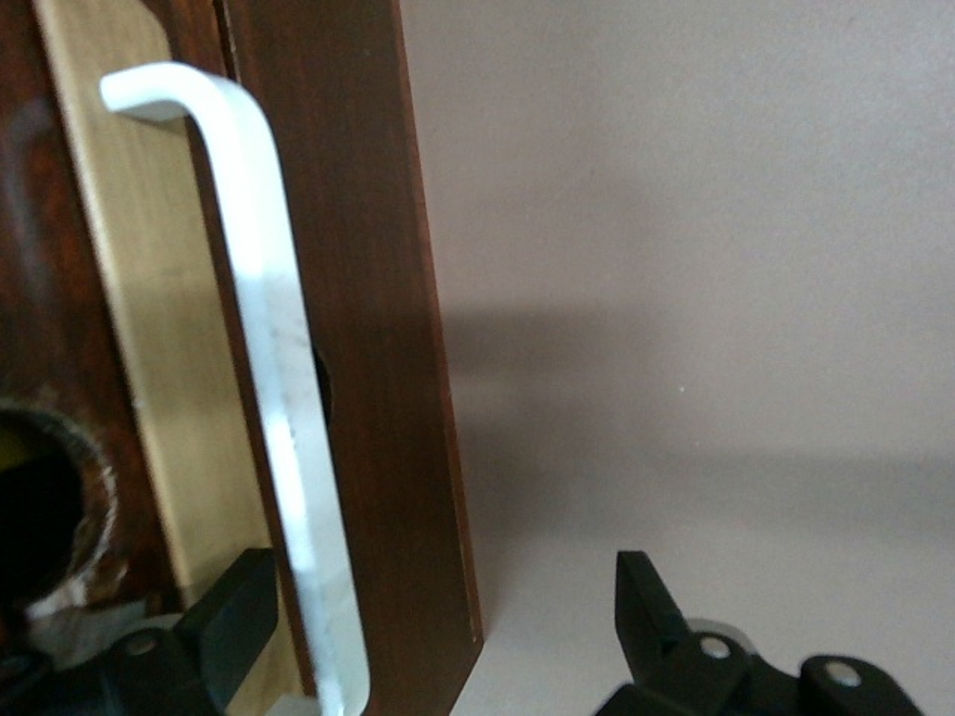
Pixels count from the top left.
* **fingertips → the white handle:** 13.7 centimetres
